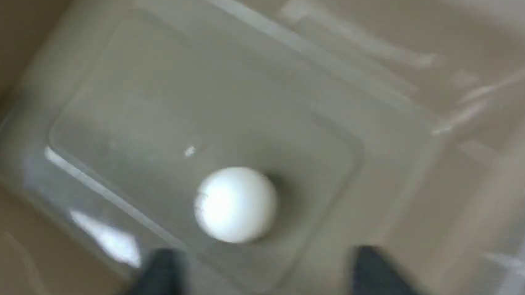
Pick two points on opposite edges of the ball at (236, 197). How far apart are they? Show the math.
Real size ≈ 4.2 cm
Endpoints: (236, 166), (236, 243)
Apparent size = 243 - 166 = 77 px
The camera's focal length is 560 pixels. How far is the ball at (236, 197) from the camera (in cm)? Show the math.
Distance = focal length · real size / apparent size = 560 · 4.2 / 77 = 30.5 cm
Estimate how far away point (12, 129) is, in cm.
38.0
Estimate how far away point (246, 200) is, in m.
0.30
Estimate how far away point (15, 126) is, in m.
0.38
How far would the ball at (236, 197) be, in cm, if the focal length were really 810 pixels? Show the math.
Distance = focal length · real size / apparent size = 810 · 4.2 / 77 = 44.2 cm
